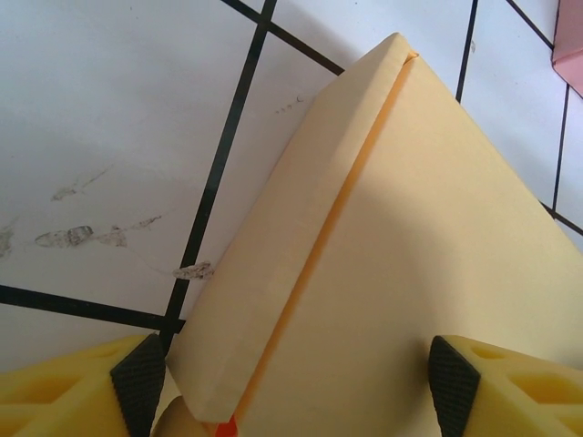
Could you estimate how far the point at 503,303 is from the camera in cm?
11.4

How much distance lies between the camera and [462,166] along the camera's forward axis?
0.343 feet

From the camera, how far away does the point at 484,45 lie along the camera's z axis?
18.3 cm

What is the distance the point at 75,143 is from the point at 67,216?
0.061 ft

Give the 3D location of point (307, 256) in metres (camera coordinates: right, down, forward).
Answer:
(0.004, 0.008, 0.078)

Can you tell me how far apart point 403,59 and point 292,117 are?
0.138ft

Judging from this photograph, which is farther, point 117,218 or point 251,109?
point 251,109

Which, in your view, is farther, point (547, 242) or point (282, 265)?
point (547, 242)

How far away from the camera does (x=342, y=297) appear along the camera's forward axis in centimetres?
8.1

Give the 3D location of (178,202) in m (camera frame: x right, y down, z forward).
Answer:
(-0.032, -0.005, 0.103)

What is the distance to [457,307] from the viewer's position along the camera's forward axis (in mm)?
102

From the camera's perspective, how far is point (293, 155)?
4.29 inches

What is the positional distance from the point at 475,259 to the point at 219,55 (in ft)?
0.325

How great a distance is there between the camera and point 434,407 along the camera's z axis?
96 millimetres

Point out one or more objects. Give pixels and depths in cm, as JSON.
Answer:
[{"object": "paper box", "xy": [410, 256], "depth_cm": 9.3}]

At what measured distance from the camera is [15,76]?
0.278 ft

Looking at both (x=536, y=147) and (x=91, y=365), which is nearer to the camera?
(x=91, y=365)
